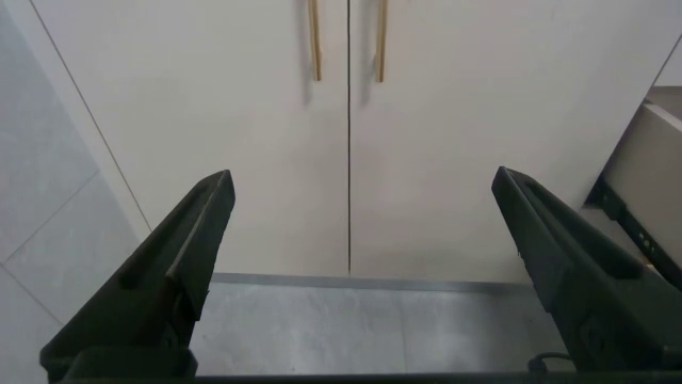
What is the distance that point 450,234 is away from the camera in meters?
0.693

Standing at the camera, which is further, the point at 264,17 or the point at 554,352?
the point at 554,352

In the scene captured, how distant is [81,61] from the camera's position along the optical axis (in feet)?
1.637

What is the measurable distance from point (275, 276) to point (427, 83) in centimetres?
61.1

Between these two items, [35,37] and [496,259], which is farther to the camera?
[496,259]

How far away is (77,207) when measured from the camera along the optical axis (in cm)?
58.2

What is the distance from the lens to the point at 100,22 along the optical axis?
463 millimetres

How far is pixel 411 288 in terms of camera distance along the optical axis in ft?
2.896

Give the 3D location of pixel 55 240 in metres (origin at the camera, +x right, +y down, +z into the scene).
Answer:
(-0.448, 0.070, 0.547)

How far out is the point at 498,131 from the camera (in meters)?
0.539

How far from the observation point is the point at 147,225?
0.714 meters

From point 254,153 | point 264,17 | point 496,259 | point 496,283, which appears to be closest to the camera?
point 264,17

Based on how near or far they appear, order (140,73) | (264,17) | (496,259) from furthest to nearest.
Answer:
(496,259) → (140,73) → (264,17)

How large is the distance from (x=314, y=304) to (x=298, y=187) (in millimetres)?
375

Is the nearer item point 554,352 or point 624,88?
point 624,88

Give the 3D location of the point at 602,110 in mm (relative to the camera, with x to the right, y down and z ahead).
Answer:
(384, -125, 506)

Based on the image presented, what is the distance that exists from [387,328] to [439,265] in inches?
8.22

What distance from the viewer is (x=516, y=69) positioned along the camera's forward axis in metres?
0.476

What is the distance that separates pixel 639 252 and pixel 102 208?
2.955 feet

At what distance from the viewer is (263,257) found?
0.769m

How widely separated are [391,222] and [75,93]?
0.569 meters

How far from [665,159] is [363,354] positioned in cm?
65.4

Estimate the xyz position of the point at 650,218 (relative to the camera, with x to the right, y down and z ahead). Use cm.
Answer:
(44.8, 3.2, 49.9)
